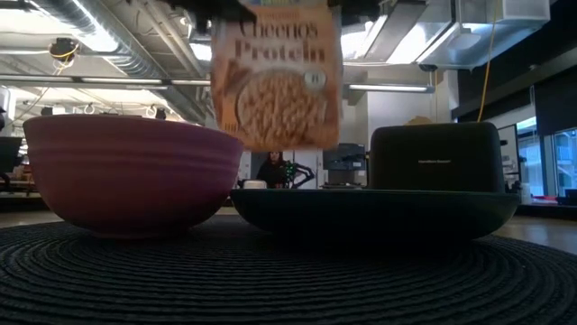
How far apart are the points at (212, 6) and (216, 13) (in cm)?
1.4
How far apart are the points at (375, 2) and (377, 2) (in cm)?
0.3
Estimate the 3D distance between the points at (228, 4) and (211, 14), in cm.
3.8
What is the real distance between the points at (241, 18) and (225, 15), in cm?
3.1
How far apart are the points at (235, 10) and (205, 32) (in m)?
0.09
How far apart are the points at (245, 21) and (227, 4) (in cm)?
4.2
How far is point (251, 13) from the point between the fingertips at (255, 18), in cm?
1.2
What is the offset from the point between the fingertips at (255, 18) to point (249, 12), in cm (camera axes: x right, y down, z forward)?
-1.0, -0.5, -1.4
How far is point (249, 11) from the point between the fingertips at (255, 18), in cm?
1.8
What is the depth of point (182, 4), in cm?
48.8
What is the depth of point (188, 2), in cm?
48.5
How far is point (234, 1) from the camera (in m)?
0.52
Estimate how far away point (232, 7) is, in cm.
51.5
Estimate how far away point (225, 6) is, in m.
0.51
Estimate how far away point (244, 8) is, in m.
0.53
